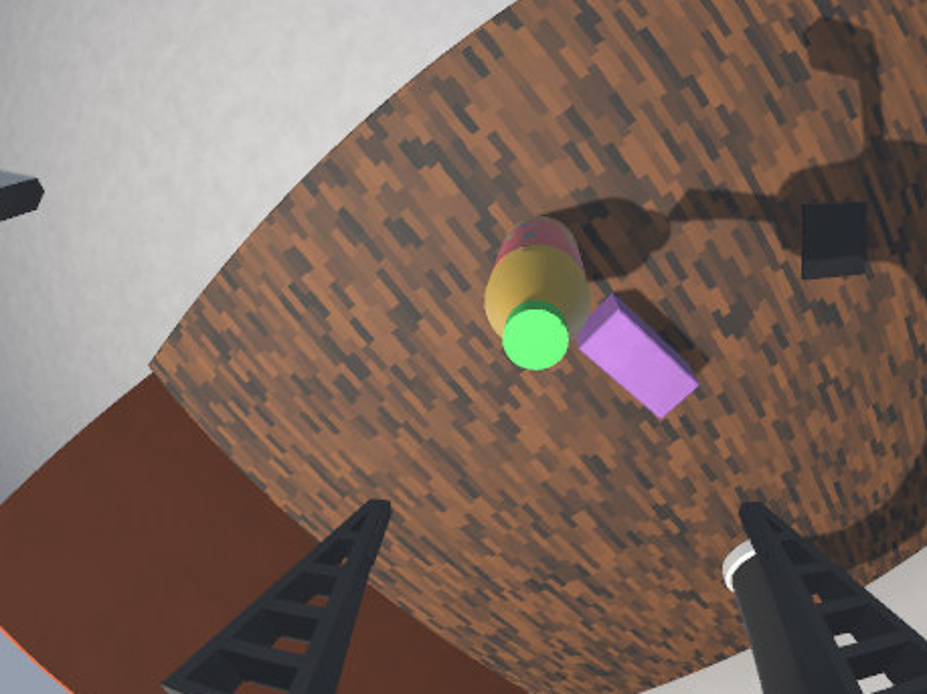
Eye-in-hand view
Prompt: what sideways move puts the gripper in line with the bottle?
Response: 9 millimetres to the left

Prompt: lateral offset of the block seen at (636, 357) from the gripper fingers?
Response: 65 millimetres to the right

Prompt: Going 420 millimetres along the direction the fingers point: short of the tile seen at (832, 239) still? Return a boolean.
Response: false

